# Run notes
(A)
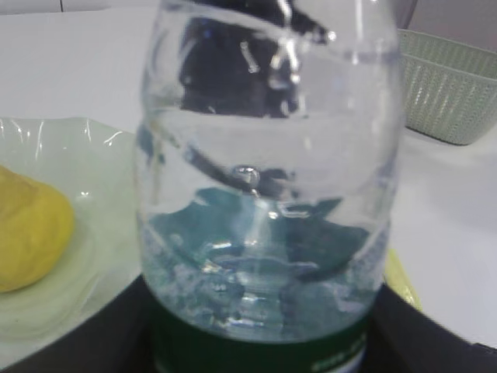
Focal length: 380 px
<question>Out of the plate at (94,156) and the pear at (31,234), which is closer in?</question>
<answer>Pretty sure it's the pear.</answer>
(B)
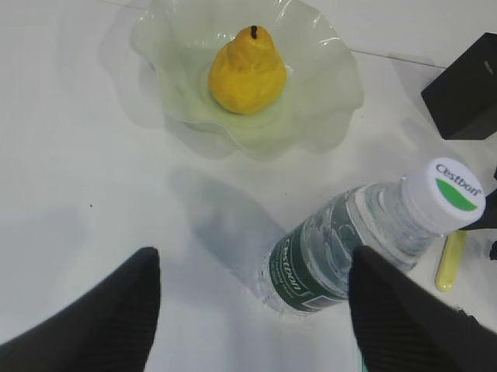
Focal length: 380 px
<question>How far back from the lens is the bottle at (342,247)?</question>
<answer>Roughly 208 millimeters from the viewpoint.</answer>
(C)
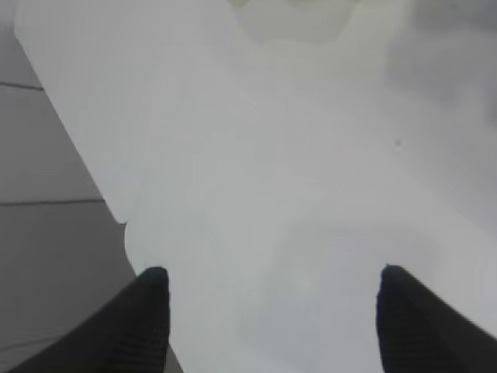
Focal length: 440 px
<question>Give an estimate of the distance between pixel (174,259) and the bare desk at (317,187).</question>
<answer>It comes to 201 millimeters.</answer>
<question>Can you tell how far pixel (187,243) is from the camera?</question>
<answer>Pixel (187,243) sits about 428 millimeters away.</answer>
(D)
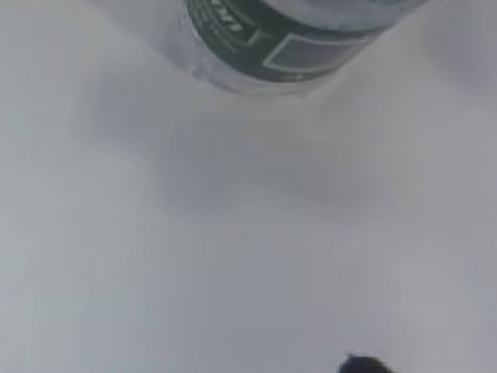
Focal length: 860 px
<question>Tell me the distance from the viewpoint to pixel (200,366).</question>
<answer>Looks like 262 millimeters.</answer>
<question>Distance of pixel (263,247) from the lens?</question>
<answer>Depth: 271 millimeters.</answer>
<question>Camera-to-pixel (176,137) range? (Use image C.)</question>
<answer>The depth is 441 millimeters.</answer>
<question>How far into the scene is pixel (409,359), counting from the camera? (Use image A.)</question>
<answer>I'd say 64 millimeters.</answer>
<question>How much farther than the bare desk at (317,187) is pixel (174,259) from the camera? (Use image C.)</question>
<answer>I'd say 143 millimeters.</answer>
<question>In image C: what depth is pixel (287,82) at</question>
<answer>Roughly 323 millimeters.</answer>
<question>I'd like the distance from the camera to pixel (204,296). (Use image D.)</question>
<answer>It's about 265 millimeters away.</answer>
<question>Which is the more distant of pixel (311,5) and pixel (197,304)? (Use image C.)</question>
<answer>Pixel (197,304), I'd say.</answer>
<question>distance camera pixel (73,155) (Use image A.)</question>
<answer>That's 326 millimeters.</answer>
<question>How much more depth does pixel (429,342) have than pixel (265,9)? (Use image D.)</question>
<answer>Around 81 millimeters, I think.</answer>
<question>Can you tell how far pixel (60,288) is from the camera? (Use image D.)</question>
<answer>I'd say 256 millimeters.</answer>
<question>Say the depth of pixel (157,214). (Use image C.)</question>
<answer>Approximately 470 millimeters.</answer>
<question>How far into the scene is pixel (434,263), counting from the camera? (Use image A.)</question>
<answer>311 millimeters from the camera.</answer>
